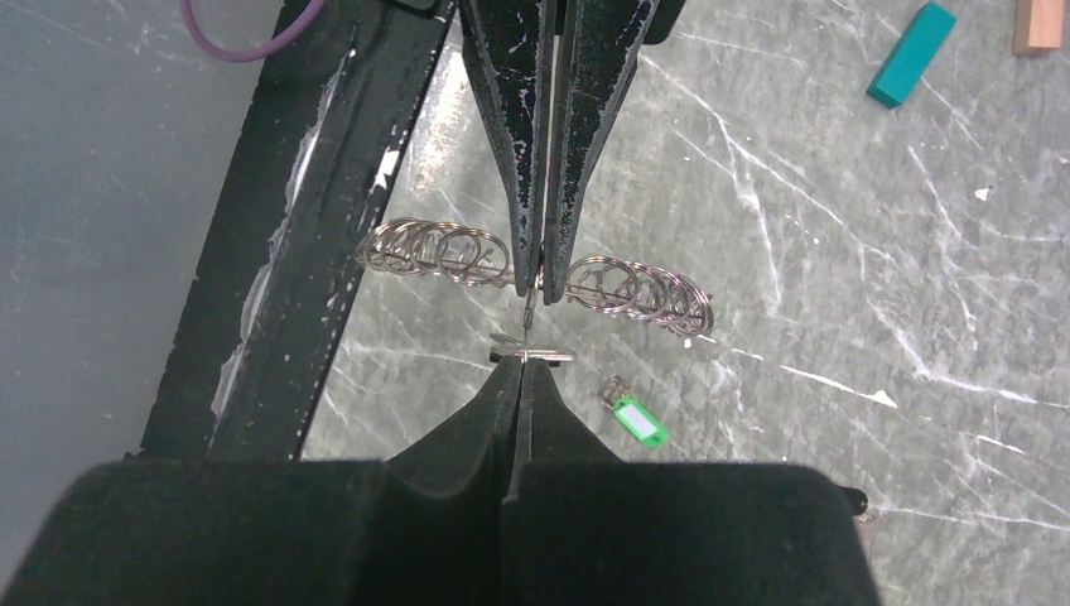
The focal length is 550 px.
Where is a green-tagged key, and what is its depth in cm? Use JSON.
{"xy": [634, 415], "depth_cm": 42.3}
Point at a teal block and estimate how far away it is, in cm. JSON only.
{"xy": [915, 49], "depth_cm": 40.9}
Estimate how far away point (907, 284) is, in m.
0.429
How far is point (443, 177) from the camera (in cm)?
42.1
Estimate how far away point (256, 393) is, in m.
0.424
